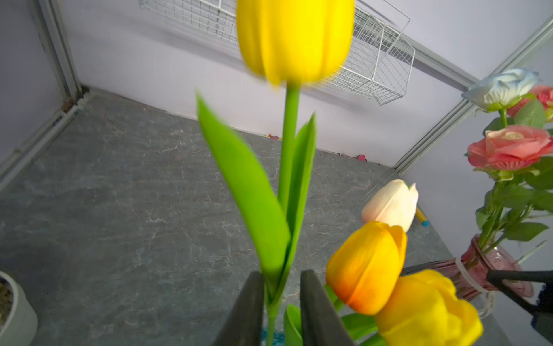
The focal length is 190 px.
**Question:** 100 mm forward along the gripper axis — would that still leave it short of the maroon vase at <490, 263>? Write 1 for yes and 0 for no.
**Answer:** 1

**Question:** Tell me which way, left or right, the TCP should go for the maroon vase at <490, 263>. Answer in a sentence.
**Answer:** Measured against the claw, the maroon vase at <490, 263> lies right.

